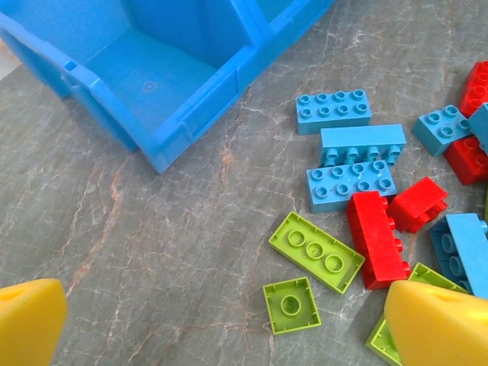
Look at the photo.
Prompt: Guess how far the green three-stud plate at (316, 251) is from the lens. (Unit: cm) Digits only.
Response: 24.6

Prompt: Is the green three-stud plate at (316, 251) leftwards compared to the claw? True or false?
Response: false

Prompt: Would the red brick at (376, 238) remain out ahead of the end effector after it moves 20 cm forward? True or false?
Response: false

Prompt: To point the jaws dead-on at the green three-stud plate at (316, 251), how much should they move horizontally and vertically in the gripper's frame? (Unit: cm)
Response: right 7.0, down 8.8

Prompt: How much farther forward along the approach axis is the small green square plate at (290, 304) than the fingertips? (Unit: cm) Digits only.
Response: 9.7

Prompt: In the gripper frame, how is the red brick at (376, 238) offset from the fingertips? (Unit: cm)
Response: right 10.4, down 6.3, forward 11.2

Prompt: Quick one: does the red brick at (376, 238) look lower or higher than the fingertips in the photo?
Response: higher

